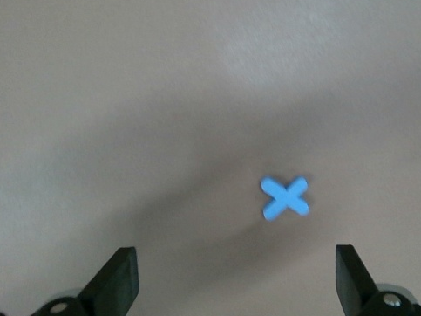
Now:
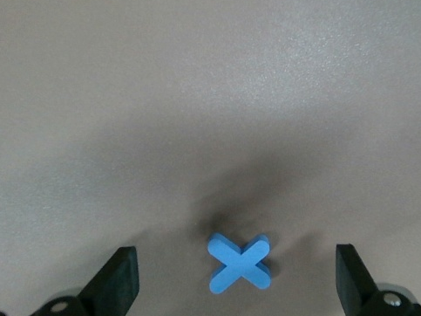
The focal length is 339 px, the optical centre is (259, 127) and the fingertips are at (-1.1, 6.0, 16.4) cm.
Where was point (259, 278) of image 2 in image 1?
[300, 207]
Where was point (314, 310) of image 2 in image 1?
[341, 229]
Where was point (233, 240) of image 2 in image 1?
[279, 180]
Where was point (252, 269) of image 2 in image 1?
[294, 200]
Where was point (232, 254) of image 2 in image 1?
[279, 190]
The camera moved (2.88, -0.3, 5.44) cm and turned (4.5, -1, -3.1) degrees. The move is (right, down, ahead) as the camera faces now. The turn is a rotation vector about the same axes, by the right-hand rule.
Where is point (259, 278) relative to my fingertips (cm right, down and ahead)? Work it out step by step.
In image 1: (300, 207)
Lens distortion: small
Without the rotation = (300, 207) rotated by (-4.5, 1, 3.1) degrees = (302, 238)
Disparity in x = 302 - 259 = 43 px
Pixels from centre = 302 - 259 = 43 px
Depth = (focal length * move right - pixels from centre * move ahead) / disparity = (339 * 2.88 - 43 * 5.44) / 43 = (976.32 - 233.92) / 43 = 742.4 / 43 = 17.3 cm
Right of the camera = (x - centre x) * depth / focal length = (259 - 259) * 17.3 / 339 = 0.0 cm
Down from the camera = (y - centre y) * depth / focal length = (278 - 127) * 17.3 / 339 = 7.7 cm
From the fingertips = (right, down, depth) - fingertips = (0.0, 7.7, 17.3) - (-1.1, 6.0, 16.4) = (1.1, 1.7, 0.9) cm
Between the fingers? no
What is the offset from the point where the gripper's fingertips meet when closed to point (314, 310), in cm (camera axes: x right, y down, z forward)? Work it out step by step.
In image 1: (341, 229)
Lens distortion: small
Without the rotation = (341, 229) rotated by (-4.5, 1, 3.1) degrees = (343, 264)
Disparity in y = 264 - 310 = -46 px
Pixels from centre = 264 - 127 = 137 px
Depth = (focal length * move down - pixels from centre * move ahead) / disparity = (339 * (-0.3) - 137 * 5.44) / (-46) = (-101.7 - 745.28) / (-46) = -846.98 / (-46) = 18.4 cm
Right of the camera = (x - centre x) * depth / focal length = (314 - 259) * 18.4 / 339 = 3.0 cm
Down from the camera = (y - centre y) * depth / focal length = (310 - 127) * 18.4 / 339 = 9.9 cm
From the fingertips = (right, down, depth) - fingertips = (3.0, 9.9, 18.4) - (-1.1, 6.0, 16.4) = (4.1, 3.9, 2.0) cm
Between the fingers? no
